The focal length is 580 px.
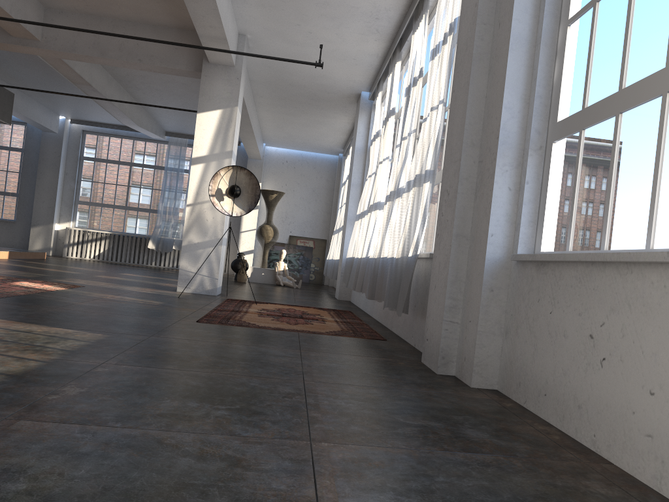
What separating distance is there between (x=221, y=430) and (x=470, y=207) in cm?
246

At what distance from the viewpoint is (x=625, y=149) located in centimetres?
274

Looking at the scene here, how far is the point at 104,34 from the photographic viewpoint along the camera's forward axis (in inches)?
299

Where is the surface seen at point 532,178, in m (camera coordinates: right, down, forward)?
(1.08, -0.53, 3.61)

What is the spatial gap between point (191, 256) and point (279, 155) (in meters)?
9.51

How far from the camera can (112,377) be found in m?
2.87

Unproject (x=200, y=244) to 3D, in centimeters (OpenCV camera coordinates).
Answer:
(-238, -29, 871)

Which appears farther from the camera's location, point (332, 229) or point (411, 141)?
point (332, 229)

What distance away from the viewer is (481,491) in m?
1.88

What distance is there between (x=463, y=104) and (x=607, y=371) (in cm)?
231

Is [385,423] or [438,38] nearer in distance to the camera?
[385,423]

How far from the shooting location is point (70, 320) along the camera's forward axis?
4.59 m

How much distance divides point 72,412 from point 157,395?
0.43 metres

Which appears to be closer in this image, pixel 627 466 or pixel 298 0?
pixel 627 466

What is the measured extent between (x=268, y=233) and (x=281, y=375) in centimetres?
1117

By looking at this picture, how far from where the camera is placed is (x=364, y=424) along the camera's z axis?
2523 millimetres

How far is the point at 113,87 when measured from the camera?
472 inches

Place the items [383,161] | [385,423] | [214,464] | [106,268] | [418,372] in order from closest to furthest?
[214,464] → [385,423] → [418,372] → [383,161] → [106,268]

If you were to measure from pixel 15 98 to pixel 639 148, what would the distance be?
1505 cm

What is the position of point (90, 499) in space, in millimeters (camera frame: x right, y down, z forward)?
(-701, 616, 1510)

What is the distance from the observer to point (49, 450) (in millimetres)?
1823

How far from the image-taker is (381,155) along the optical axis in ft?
27.9

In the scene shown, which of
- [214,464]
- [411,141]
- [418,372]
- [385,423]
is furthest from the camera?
[411,141]
